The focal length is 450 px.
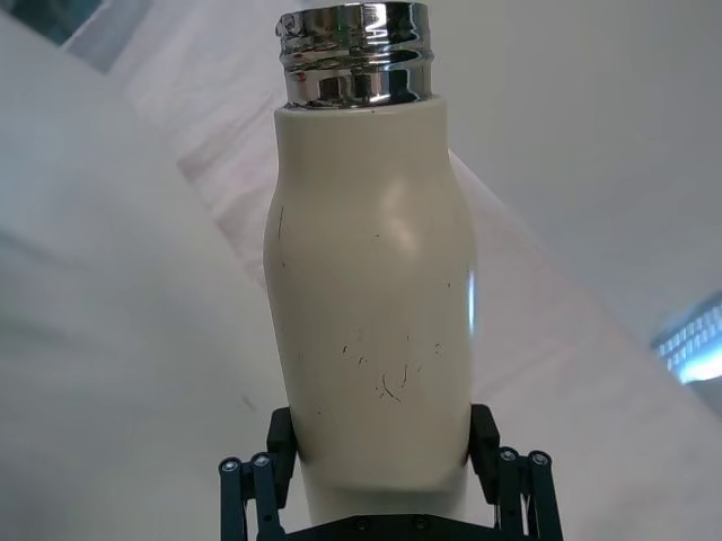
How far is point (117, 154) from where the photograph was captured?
0.560 meters

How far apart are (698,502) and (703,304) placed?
0.325m

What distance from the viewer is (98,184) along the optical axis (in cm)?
46.6

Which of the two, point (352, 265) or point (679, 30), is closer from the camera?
point (352, 265)

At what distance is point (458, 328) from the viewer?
0.131 metres

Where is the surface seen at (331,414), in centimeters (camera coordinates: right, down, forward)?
(-1.0, 4.2, 13.7)

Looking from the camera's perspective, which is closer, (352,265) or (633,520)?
(352,265)

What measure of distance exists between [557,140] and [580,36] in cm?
15.0

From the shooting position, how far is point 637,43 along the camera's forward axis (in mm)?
637

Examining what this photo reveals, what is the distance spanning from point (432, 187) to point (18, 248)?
0.330m

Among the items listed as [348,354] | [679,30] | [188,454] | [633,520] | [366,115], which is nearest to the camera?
[366,115]

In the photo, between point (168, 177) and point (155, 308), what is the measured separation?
1.044 feet

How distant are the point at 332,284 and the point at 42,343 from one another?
25.0cm

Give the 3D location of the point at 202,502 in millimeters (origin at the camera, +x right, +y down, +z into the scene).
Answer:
(-103, 143, 281)

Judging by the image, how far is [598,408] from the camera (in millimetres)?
492

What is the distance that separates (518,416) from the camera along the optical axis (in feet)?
1.706

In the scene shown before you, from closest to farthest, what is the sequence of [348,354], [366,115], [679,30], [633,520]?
[366,115] → [348,354] → [633,520] → [679,30]

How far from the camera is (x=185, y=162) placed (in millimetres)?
750

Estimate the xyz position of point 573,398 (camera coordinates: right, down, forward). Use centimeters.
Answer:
(23.8, 13.7, 50.2)

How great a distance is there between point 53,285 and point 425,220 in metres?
0.311

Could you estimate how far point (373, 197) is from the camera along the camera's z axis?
110 millimetres

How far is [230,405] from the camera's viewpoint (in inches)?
14.82

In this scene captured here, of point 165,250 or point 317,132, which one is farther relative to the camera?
point 165,250
